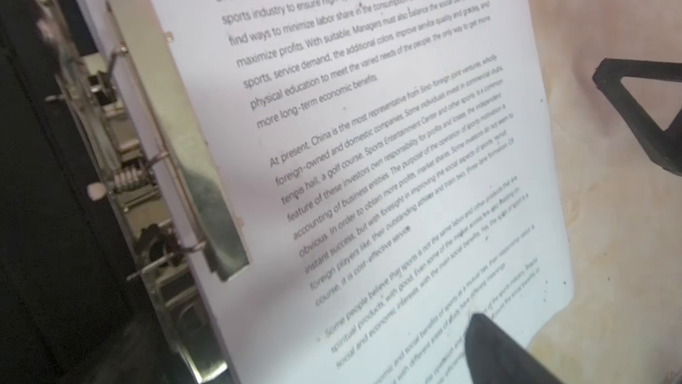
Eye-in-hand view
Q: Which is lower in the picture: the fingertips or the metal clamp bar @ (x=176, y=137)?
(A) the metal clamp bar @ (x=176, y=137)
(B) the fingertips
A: (B) the fingertips
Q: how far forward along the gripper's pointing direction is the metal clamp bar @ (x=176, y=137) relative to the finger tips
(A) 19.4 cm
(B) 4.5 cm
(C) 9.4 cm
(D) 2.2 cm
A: (D) 2.2 cm
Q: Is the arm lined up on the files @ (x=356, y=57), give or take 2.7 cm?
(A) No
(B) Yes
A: (A) No
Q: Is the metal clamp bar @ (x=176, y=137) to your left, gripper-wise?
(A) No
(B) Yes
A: (B) Yes
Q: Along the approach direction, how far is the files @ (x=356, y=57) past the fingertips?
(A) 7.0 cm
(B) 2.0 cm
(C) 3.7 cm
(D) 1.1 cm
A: (A) 7.0 cm
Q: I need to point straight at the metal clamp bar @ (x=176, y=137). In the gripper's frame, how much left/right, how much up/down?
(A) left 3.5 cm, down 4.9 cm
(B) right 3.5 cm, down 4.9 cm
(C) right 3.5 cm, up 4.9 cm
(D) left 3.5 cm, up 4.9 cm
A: (D) left 3.5 cm, up 4.9 cm
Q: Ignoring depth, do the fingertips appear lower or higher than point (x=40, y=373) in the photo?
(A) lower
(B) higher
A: (B) higher
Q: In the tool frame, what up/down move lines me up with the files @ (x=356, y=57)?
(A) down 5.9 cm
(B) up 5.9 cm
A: (B) up 5.9 cm
